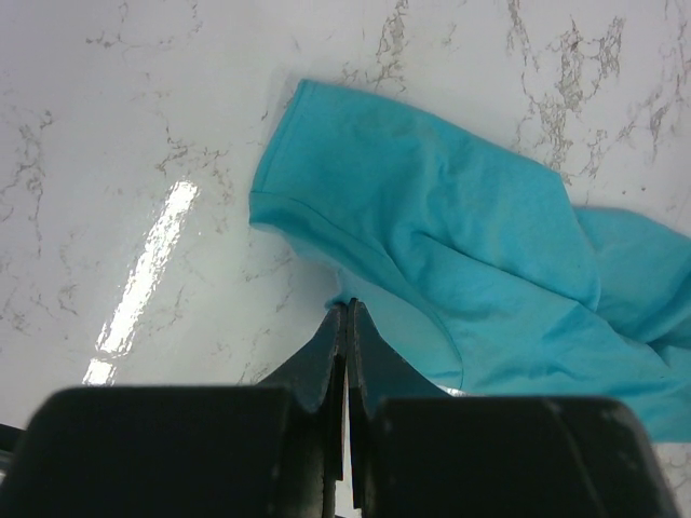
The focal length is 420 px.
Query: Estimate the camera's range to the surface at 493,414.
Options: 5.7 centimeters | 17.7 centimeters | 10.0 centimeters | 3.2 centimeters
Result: 3.2 centimeters
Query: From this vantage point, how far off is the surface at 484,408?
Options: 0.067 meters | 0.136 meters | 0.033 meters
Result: 0.033 meters
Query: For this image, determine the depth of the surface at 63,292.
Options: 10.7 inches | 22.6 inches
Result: 10.7 inches
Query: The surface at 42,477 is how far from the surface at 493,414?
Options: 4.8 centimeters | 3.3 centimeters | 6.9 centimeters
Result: 3.3 centimeters
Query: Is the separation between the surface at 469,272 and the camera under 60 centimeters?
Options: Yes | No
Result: Yes
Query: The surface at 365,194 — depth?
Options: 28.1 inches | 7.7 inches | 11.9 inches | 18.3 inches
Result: 11.9 inches
